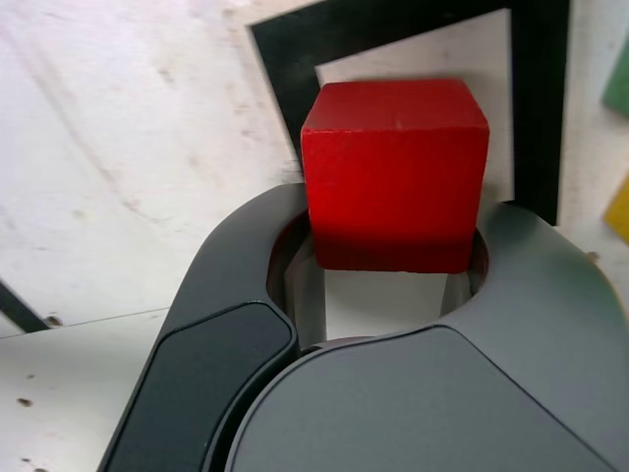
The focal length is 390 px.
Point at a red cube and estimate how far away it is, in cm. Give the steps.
Position in the image: (392, 175)
Edge pixels: (304, 176), (483, 176)
Size in pixels = 483 - 304 = 179 px
True size ≈ 4.0 cm
Distance = focal length × true size / size in pixels = 390 × 4.0 / 179 = 8.7 cm
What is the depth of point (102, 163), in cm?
15.5
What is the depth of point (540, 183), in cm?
14.8
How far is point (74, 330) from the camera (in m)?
0.224
